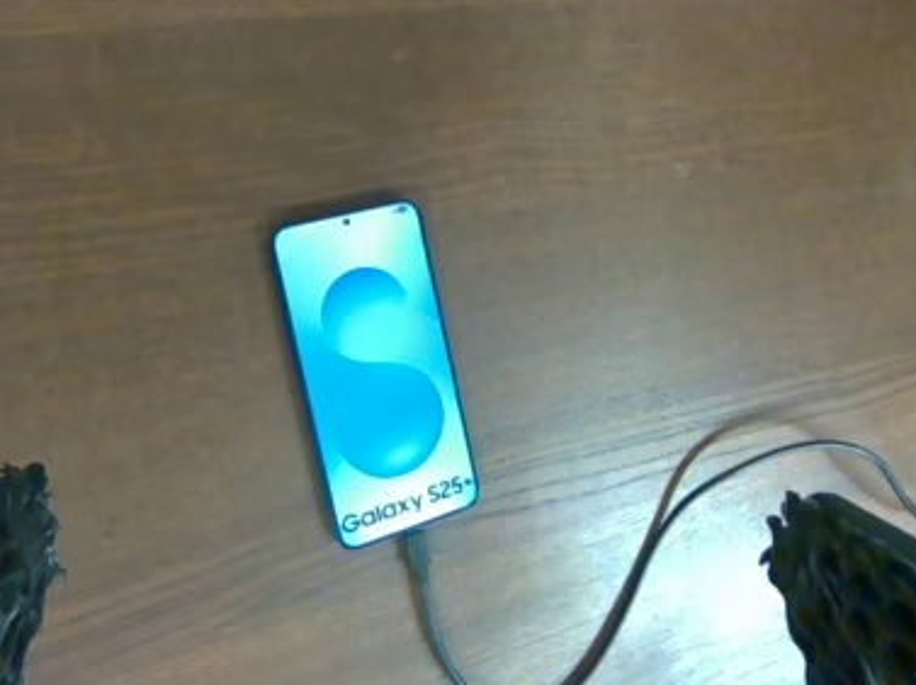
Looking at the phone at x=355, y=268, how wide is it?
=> Best guess: 73mm.
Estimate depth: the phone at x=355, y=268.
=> Looks like 377mm.
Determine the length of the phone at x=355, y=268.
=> Estimated 156mm.
